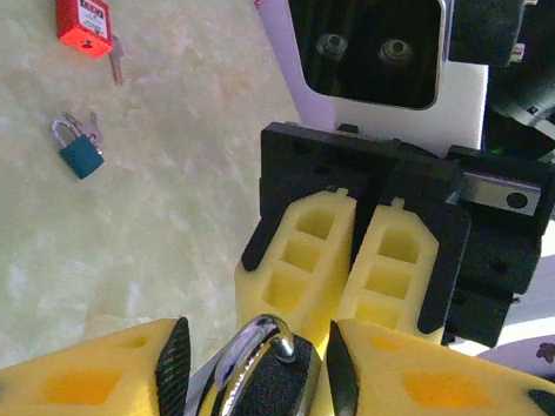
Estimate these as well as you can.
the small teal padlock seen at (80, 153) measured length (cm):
4
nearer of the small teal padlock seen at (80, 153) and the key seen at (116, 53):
small teal padlock
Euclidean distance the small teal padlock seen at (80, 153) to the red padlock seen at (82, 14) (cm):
12
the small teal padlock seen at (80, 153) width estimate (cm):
2
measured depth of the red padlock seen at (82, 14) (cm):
36
